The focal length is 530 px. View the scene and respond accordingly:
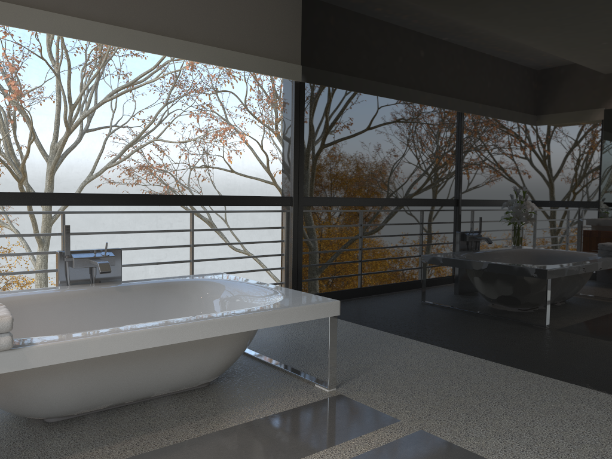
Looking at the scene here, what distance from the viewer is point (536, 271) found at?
3.29 m

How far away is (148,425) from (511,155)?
8.67 ft

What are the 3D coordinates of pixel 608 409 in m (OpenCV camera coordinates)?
(1.57, 0.96, 2.75)

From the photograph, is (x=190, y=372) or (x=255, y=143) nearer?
(x=190, y=372)

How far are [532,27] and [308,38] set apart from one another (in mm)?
2244

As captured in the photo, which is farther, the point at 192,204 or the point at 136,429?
the point at 192,204

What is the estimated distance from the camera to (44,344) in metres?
2.01

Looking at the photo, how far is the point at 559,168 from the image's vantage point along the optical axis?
3.16 metres

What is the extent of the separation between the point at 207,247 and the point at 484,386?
3.97 metres

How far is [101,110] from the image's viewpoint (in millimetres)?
5630

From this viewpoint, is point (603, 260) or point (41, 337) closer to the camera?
point (41, 337)

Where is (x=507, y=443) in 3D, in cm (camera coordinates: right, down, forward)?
(89, 97, 235)

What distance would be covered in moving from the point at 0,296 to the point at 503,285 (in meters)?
3.03

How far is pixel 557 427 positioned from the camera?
252 cm

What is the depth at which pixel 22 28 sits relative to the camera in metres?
3.57

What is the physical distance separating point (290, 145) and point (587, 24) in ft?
22.6

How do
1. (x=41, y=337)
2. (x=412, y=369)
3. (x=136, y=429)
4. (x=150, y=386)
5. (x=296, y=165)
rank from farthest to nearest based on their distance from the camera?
(x=296, y=165) > (x=412, y=369) > (x=150, y=386) > (x=136, y=429) > (x=41, y=337)

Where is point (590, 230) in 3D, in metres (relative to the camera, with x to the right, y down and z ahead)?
(1.63, 0.04, 3.03)

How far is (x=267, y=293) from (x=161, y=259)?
2900mm

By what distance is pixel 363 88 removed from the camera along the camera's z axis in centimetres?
442

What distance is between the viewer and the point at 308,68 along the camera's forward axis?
16.4 ft

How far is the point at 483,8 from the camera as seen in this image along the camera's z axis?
3536mm

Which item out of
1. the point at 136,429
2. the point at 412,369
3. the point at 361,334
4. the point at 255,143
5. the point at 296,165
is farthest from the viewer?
the point at 255,143
